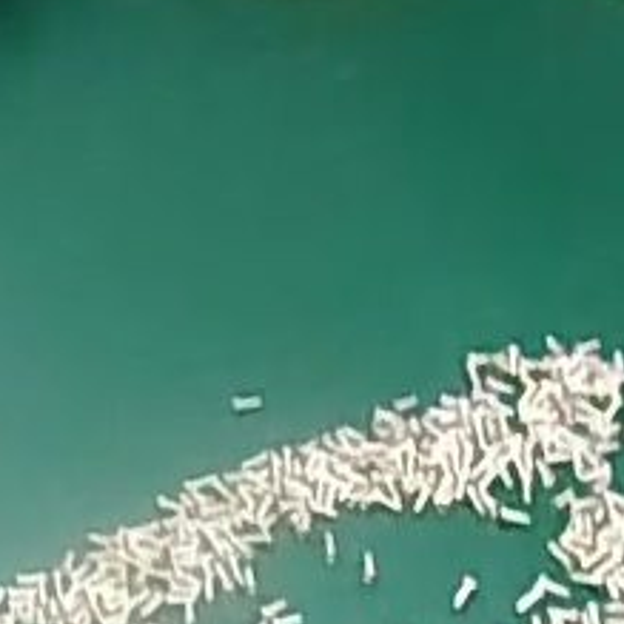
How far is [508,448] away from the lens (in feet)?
0.774

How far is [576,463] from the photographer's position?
23.5 centimetres

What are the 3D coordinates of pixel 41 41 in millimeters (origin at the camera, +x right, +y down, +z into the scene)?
(-51, -51, 316)

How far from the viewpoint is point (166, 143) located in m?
0.317

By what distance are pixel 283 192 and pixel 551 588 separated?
12.7cm

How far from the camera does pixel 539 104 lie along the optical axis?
318 mm

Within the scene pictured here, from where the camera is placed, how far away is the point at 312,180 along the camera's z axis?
0.326m

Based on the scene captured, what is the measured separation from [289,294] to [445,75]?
0.170 ft

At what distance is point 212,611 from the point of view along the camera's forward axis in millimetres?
220

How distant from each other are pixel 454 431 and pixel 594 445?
2.0 cm

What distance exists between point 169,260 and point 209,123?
0.029 meters

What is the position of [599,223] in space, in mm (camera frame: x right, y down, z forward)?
(54, -16, 322)

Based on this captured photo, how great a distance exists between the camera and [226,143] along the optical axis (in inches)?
12.53

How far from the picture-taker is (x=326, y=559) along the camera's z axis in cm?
22.4

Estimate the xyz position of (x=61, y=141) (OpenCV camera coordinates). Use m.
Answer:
(-0.048, -0.032, 0.315)

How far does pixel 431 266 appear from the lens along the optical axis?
0.331m

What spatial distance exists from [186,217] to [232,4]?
0.042m
